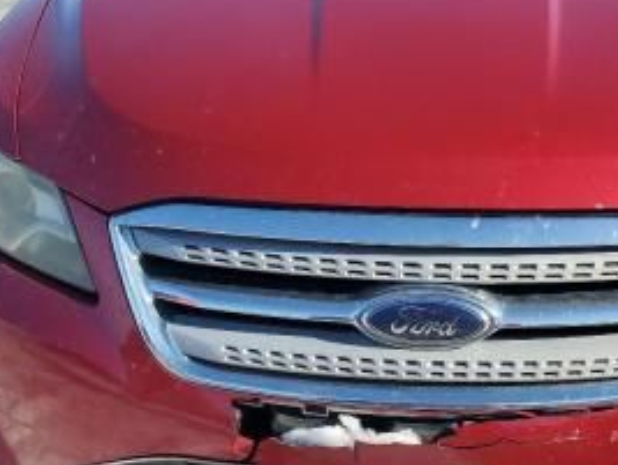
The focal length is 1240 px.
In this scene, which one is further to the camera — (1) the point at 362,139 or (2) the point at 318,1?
(2) the point at 318,1

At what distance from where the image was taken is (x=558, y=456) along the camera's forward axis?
6.31 feet

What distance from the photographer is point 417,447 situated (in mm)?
1928

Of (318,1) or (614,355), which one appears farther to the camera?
(318,1)

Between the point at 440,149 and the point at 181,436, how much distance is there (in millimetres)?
615

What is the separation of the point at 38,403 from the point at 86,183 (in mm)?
379

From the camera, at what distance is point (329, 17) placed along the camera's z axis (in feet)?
7.81

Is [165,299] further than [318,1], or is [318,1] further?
[318,1]

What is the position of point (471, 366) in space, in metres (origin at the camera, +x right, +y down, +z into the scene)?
(0.25, 0.21, 1.90)

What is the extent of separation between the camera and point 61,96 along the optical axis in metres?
2.24

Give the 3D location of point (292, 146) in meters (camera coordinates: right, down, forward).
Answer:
(-0.03, -0.14, 2.00)

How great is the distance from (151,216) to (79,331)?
0.23m

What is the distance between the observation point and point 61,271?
208 centimetres

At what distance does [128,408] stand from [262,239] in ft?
1.17

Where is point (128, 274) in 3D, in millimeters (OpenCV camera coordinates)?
(-285, 65, 2004)

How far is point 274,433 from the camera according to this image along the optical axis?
6.46ft

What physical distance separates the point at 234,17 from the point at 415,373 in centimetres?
87

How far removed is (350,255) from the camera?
190cm

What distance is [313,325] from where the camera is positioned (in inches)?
76.3

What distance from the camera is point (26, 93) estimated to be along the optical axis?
2.31 meters

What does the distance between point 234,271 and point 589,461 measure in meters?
0.63
